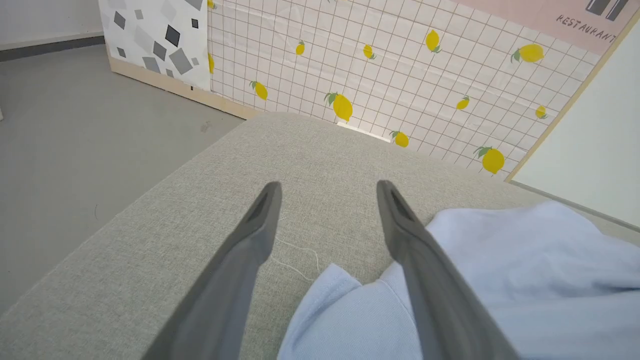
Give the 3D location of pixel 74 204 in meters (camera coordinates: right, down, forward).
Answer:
(-0.594, 0.079, 0.580)

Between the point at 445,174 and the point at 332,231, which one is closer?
the point at 332,231

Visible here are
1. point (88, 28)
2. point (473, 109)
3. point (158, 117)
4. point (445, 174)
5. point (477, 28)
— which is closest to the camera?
point (445, 174)

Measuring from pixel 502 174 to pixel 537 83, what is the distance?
308mm

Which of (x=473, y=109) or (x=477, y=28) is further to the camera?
(x=473, y=109)

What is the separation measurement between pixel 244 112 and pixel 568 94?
1075mm

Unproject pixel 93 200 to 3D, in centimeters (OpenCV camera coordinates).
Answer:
(-56.5, 7.2, 60.4)

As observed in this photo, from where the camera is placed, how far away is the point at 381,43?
2.461 ft

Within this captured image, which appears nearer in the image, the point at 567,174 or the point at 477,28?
the point at 477,28

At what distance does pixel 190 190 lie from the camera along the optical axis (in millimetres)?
253

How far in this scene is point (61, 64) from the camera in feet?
3.522

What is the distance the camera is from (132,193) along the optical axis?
64.3 cm

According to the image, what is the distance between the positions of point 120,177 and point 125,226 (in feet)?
1.981

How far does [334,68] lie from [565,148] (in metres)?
0.944

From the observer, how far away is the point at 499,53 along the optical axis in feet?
2.234

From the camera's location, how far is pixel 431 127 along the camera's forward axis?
841 mm

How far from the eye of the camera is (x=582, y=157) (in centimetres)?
92.0

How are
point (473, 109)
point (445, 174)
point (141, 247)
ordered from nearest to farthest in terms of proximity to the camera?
point (141, 247) → point (445, 174) → point (473, 109)

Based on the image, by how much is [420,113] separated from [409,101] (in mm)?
56

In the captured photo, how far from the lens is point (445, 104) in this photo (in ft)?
2.593

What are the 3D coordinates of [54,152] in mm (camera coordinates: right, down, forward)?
(-767, -57, 687)

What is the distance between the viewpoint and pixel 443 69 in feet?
2.433

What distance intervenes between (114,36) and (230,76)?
21.23 inches
